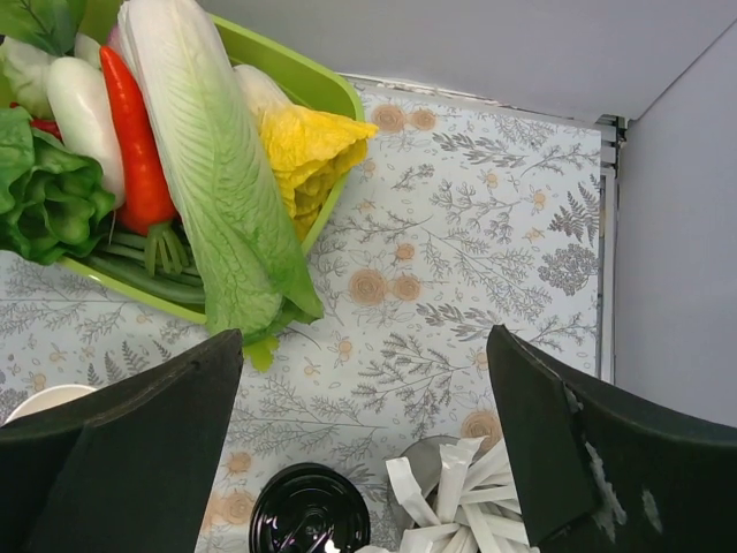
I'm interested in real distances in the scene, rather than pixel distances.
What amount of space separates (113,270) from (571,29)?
0.487 meters

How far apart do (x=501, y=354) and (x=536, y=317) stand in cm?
36.3

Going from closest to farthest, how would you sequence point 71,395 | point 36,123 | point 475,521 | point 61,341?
point 475,521 < point 71,395 < point 36,123 < point 61,341

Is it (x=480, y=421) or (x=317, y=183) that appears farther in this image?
(x=480, y=421)

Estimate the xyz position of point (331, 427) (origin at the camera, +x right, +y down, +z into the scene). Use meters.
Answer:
(-0.036, 0.141, 0.436)

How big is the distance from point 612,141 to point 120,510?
611 millimetres

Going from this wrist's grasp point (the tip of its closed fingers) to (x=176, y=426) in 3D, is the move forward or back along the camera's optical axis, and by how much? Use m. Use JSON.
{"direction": "back", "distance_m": 0.050}

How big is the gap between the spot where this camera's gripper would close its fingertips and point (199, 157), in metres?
0.250

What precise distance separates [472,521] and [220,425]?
182mm

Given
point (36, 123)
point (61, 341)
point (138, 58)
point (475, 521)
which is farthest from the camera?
point (61, 341)

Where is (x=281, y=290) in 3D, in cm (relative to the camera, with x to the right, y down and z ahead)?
(-6.5, 0.7, 33.6)

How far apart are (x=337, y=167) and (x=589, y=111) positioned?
339 mm

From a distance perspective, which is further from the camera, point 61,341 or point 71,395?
point 61,341

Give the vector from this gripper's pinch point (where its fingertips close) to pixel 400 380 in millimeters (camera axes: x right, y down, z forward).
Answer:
(32, 79, 301)

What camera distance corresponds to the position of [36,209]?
1.131ft

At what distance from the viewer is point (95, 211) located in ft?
1.237

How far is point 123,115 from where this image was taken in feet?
1.183

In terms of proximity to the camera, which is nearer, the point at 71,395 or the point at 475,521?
the point at 475,521

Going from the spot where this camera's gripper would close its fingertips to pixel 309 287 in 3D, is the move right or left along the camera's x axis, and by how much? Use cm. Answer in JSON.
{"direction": "left", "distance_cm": 4.5}

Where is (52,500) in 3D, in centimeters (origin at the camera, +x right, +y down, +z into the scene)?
(-4.4, 3.0, 6.2)

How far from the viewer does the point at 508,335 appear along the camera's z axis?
13.5 cm

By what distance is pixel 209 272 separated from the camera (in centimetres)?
33.4

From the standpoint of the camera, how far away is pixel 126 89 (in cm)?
35.4

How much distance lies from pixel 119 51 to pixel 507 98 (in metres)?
0.415

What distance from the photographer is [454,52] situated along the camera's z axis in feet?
1.603

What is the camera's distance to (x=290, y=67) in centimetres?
44.9

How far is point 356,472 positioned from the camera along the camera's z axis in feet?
1.399
